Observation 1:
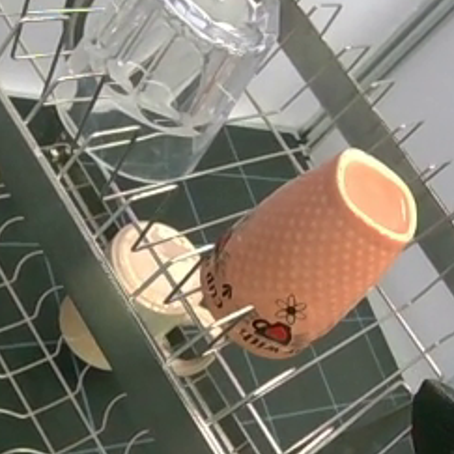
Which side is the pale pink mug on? right
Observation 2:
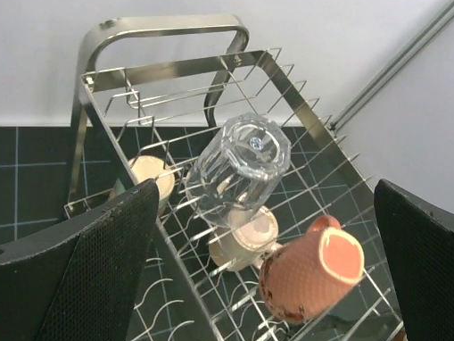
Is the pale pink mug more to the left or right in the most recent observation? right
